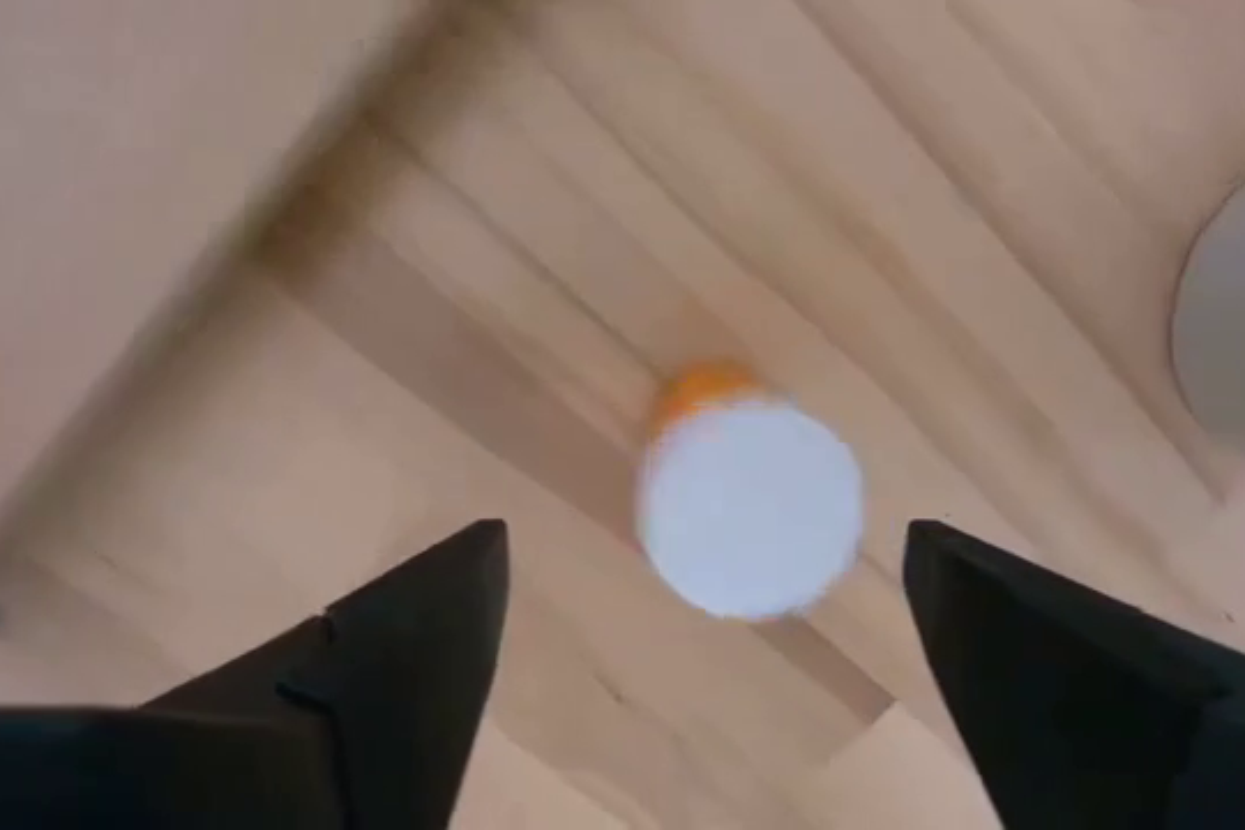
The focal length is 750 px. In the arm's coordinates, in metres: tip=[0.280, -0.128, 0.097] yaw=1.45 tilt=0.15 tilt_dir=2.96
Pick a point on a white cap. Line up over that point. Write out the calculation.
White cap: at (750, 476)
Spot straight below the gripper: (698, 474)
Gap right in the picture ≈ 0.011 m
Gap up in the picture ≈ -0.001 m
Picture right, in the arm's axes = (cos(yaw), sin(yaw)) = (cos(1.45), sin(1.45)) = (0.121, 0.993)
Picture up, in the arm's axes = (-sin(yaw), cos(yaw)) = (-0.993, 0.121)
Move = gap right × picture right + gap up × picture up = 0.011 × (0.121, 0.993) + (-0.001) × (-0.993, 0.121) = (0.002, 0.011) m
Goal = tip + move = (0.280, -0.128) + (0.002, 0.011) = (0.282, -0.117) m
Length of the move = √(0.002² + 0.011²) = 0.011 m
Already lined up (within 0.02 m)? 0.011 < 0.02, so yes
